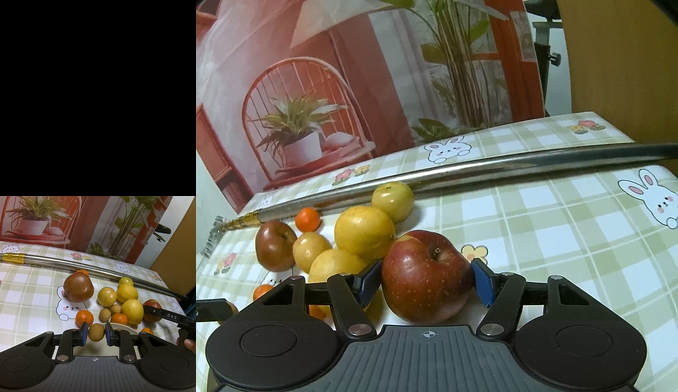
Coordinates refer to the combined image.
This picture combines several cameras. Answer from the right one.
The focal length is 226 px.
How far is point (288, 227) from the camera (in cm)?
25.2
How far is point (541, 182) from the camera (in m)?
0.234
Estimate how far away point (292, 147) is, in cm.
59.4
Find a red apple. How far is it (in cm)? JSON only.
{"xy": [427, 277], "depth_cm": 11.3}
